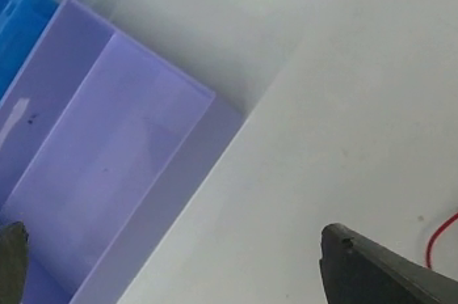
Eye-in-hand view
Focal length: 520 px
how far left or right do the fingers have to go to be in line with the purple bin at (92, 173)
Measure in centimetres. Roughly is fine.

8 cm left.

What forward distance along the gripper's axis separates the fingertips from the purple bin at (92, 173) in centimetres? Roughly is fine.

22 cm.

